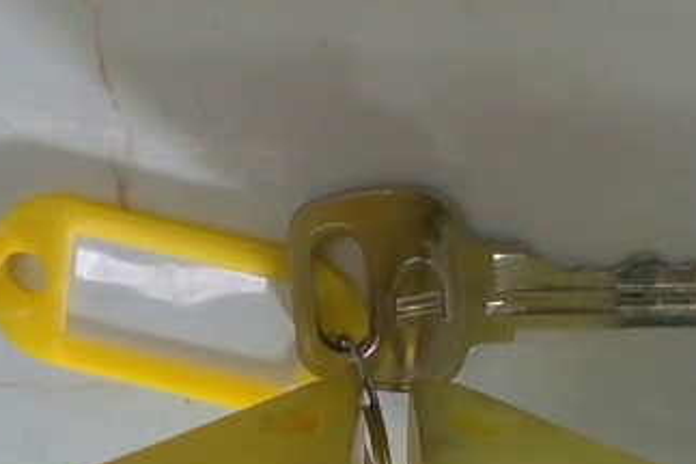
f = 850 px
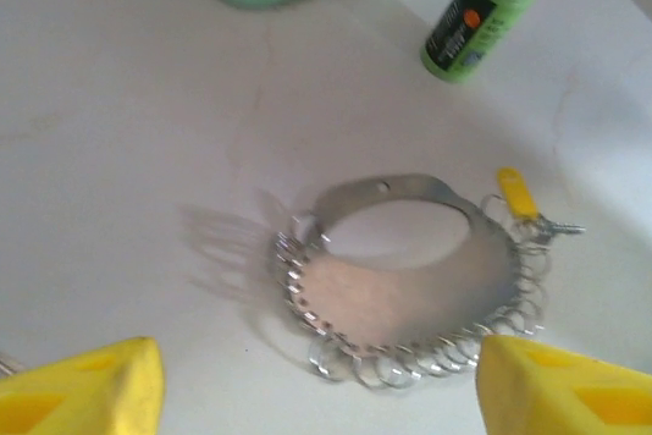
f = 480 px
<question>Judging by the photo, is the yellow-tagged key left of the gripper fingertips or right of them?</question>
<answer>right</answer>
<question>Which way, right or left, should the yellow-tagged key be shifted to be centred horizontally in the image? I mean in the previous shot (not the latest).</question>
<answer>right</answer>
